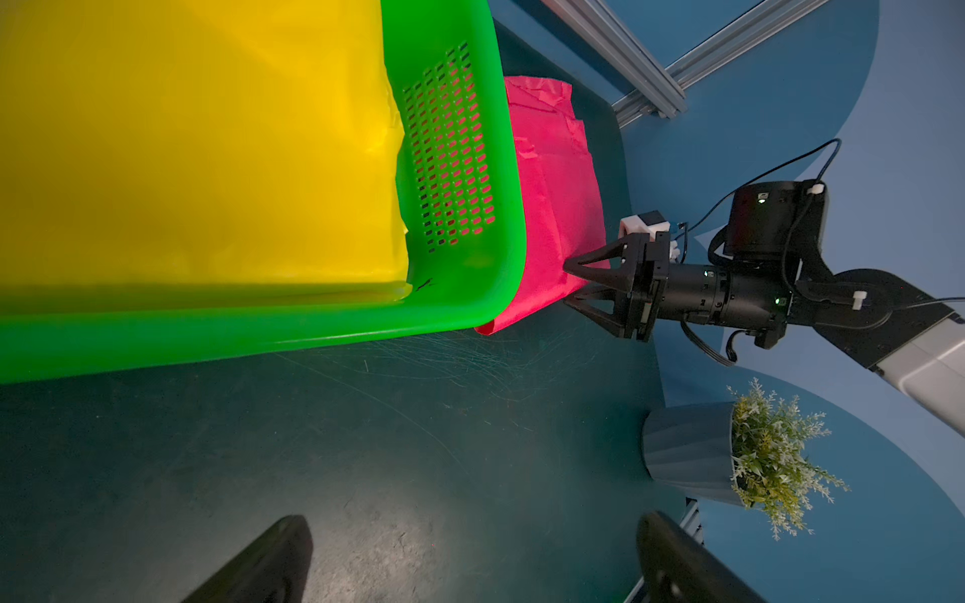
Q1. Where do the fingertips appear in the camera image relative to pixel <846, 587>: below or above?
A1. The fingertips appear above pixel <846, 587> in the camera image.

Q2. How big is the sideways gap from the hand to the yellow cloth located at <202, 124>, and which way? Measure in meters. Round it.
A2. 0.11 meters left, approximately.

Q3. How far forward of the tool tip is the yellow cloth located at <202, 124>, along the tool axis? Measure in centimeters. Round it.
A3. 10 centimeters from the fingertips.

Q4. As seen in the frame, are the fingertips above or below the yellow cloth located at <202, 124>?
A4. The fingertips appear below the yellow cloth located at <202, 124> in the frame.

